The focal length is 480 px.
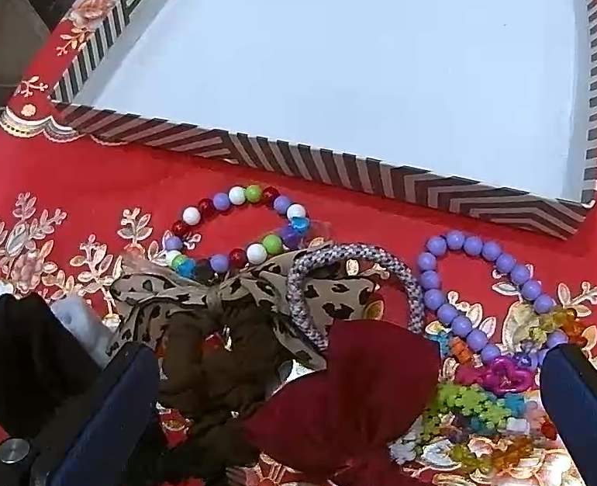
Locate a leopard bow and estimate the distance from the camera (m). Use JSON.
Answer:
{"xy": [184, 286], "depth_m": 0.225}

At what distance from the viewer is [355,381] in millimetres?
180

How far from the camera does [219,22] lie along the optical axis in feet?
1.06

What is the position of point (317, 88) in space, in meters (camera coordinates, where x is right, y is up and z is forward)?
(0.011, 0.092, 0.276)

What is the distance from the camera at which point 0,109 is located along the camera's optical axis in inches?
64.63

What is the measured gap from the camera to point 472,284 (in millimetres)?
213

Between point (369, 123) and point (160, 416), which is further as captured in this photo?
point (369, 123)

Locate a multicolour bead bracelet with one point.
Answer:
(246,196)

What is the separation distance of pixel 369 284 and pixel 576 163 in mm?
127

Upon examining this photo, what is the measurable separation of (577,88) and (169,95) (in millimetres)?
259

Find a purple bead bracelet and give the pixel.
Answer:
[482, 258]

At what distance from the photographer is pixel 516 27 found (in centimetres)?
26.6

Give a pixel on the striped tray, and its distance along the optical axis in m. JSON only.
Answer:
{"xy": [339, 169], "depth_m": 0.223}

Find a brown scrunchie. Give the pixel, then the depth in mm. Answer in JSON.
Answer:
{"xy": [215, 355], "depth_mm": 203}

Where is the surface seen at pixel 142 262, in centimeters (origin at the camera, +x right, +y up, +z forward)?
(-8.6, -1.2, 25.4)

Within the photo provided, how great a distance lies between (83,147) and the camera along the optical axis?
1.000ft

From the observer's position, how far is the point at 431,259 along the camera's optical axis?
0.701ft

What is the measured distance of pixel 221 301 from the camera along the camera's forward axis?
21.5 centimetres

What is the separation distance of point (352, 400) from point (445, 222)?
100 mm

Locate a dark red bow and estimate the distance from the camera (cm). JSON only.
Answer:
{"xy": [370, 410], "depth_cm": 17.8}

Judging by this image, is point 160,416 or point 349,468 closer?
point 349,468

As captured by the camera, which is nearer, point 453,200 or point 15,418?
point 15,418

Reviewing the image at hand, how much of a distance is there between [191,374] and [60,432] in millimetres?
122
